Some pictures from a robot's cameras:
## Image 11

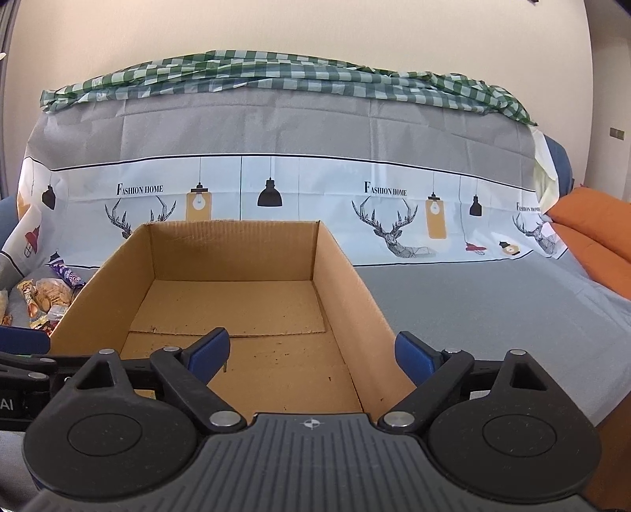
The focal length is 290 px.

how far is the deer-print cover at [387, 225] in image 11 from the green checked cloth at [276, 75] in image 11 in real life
47.3 cm
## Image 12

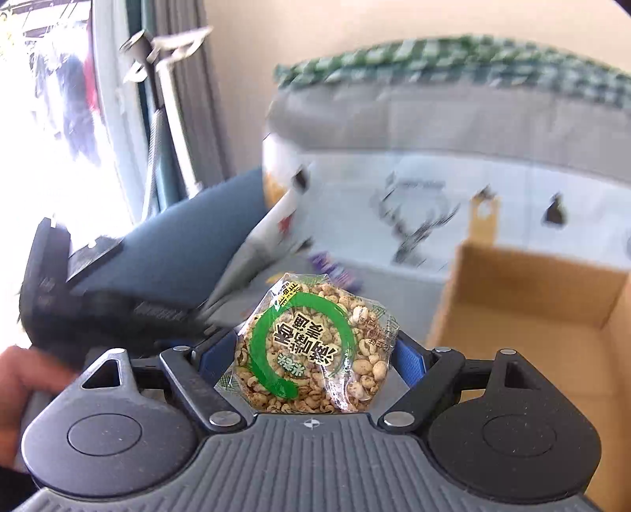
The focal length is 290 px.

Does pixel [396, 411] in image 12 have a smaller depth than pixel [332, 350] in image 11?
Yes
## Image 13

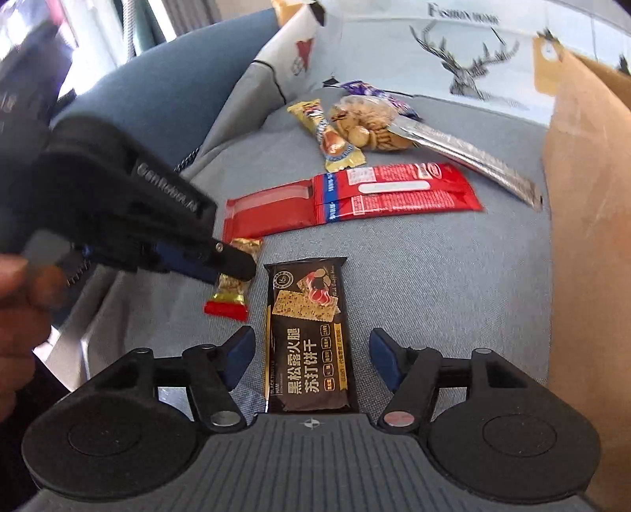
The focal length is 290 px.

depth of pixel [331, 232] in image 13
22.3 cm
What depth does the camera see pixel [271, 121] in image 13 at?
36.6 cm
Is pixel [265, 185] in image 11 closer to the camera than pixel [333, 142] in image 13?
No
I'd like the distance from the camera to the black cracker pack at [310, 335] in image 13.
13.8 cm
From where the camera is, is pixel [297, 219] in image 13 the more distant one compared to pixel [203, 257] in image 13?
Yes
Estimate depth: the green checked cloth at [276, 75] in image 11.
60.9 cm
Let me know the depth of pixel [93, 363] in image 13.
16.9 cm
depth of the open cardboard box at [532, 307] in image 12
33.3 cm
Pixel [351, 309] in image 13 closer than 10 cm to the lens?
No
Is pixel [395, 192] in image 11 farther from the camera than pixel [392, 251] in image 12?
Yes
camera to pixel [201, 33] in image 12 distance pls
54.9 cm
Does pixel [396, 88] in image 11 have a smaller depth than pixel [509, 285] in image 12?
No
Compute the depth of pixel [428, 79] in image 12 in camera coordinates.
50.9 cm
